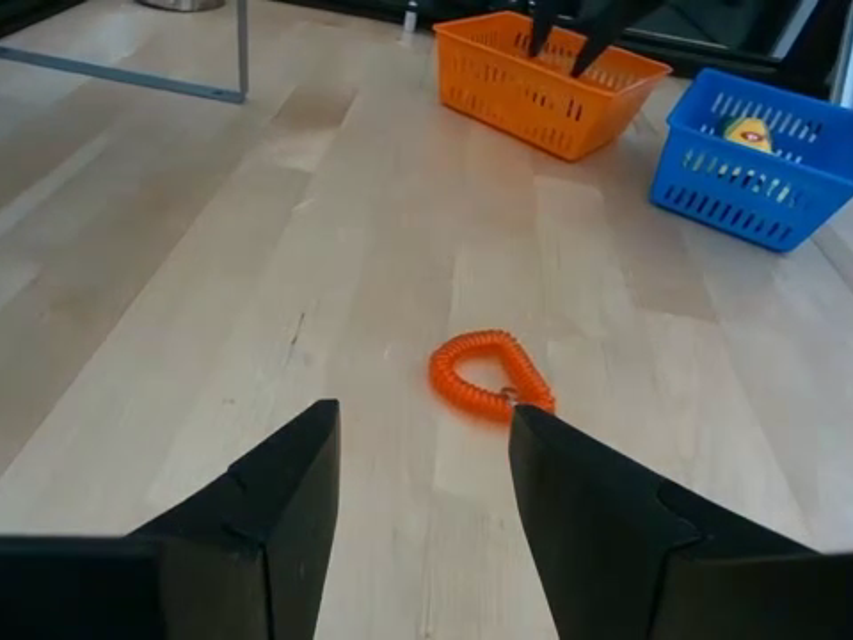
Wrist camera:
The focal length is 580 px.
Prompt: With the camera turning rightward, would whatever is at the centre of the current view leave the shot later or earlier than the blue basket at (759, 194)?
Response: earlier

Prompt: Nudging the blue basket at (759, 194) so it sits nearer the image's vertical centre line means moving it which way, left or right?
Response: left

